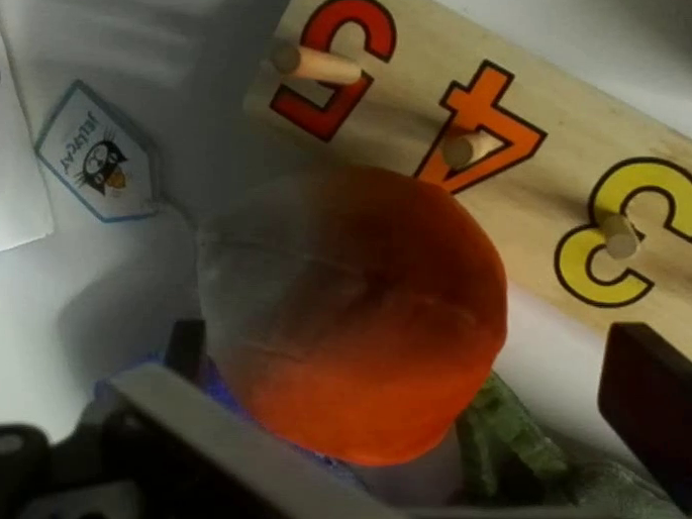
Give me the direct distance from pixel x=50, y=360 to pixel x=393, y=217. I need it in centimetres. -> 17.1 cm.
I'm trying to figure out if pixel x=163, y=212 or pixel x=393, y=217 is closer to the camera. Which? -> Pixel x=393, y=217.
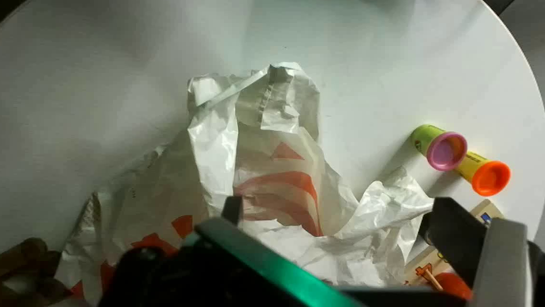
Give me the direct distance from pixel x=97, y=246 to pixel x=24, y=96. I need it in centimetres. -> 20.0 cm.
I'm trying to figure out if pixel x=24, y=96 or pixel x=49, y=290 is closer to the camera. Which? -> Pixel x=24, y=96.
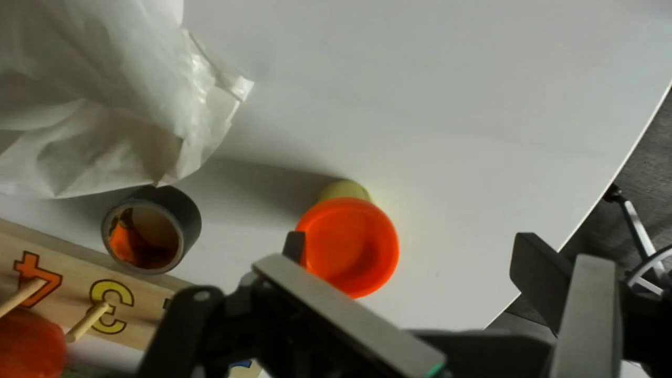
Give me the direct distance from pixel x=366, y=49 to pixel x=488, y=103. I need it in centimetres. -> 7.6 cm.
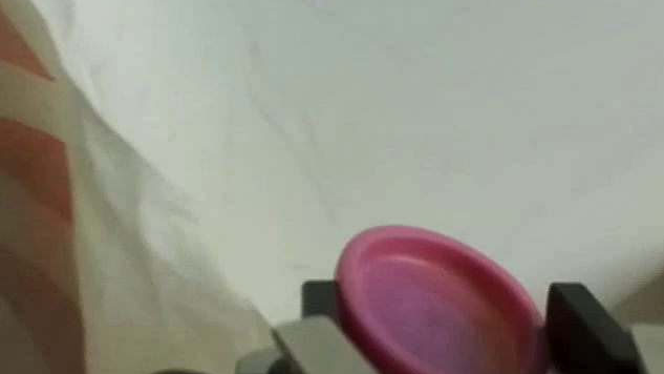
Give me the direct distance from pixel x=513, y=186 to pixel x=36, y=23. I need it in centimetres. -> 16.9 cm.
